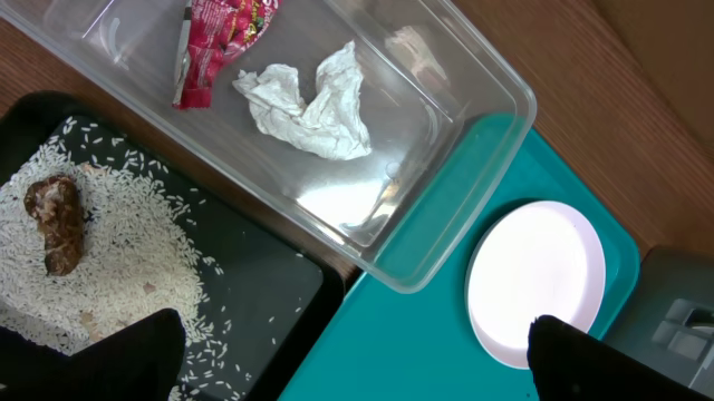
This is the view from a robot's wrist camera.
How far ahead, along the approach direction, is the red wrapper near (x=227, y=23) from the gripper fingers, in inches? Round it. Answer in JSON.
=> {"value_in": 9}
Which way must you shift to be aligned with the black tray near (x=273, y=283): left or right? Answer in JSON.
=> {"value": "left"}
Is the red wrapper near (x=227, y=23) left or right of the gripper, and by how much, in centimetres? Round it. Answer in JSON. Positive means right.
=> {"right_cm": -10}
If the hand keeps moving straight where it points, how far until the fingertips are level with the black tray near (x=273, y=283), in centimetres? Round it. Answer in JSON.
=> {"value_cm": 19}
